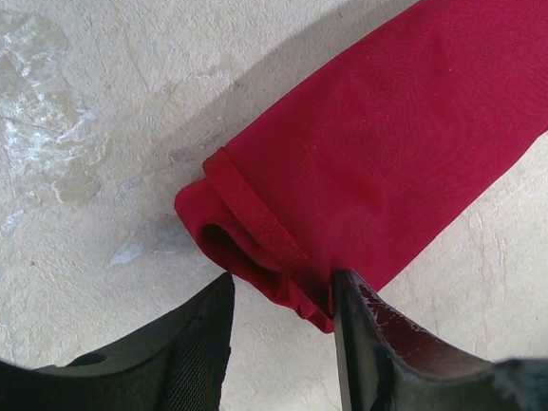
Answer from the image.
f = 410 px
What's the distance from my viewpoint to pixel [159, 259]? I'd estimate 156 mm.
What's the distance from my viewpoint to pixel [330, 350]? I'd estimate 201 mm.
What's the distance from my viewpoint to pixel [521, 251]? I'd estimate 204 mm.
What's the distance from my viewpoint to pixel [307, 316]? I'd estimate 158 mm.
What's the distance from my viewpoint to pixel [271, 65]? I'd estimate 135 mm.
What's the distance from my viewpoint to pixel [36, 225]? I'd estimate 140 mm.
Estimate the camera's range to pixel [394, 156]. 137 mm.
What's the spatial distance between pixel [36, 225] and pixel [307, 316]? I'd say 99 mm.
